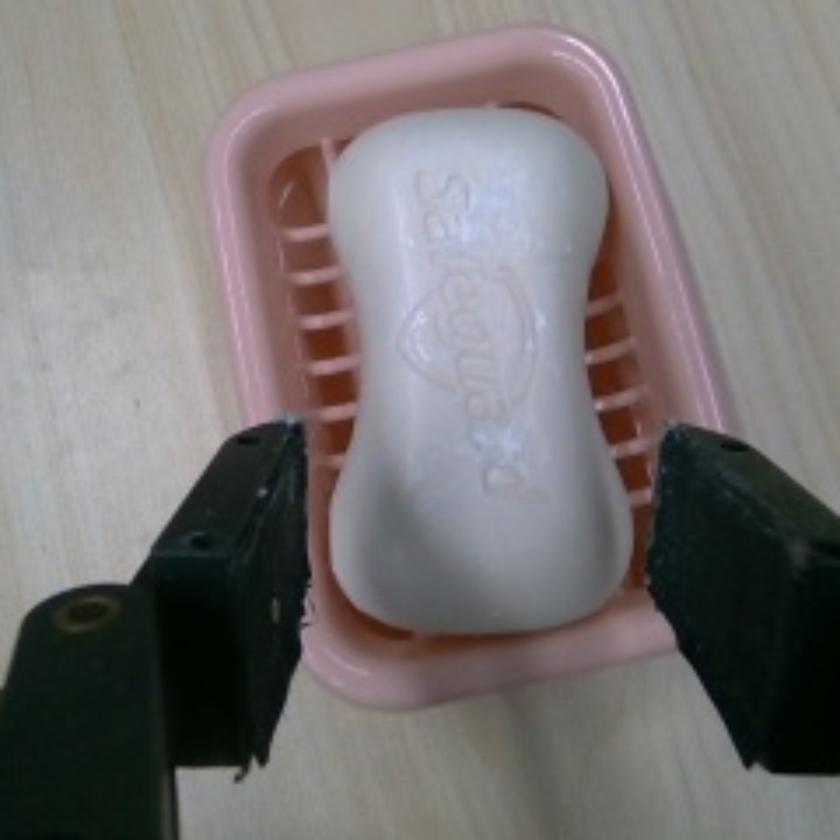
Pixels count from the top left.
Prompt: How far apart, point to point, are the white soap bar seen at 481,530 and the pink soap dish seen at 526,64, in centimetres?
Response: Somewhere around 9.2 cm.

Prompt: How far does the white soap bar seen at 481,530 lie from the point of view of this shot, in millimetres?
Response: Approximately 118 mm.

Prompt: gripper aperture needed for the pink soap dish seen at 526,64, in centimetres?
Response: Maybe 8.5 cm.

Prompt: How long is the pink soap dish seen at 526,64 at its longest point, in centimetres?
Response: I make the pink soap dish seen at 526,64 about 11.9 cm.

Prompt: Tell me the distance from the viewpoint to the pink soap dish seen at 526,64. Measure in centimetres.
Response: 14.8 cm from the camera.

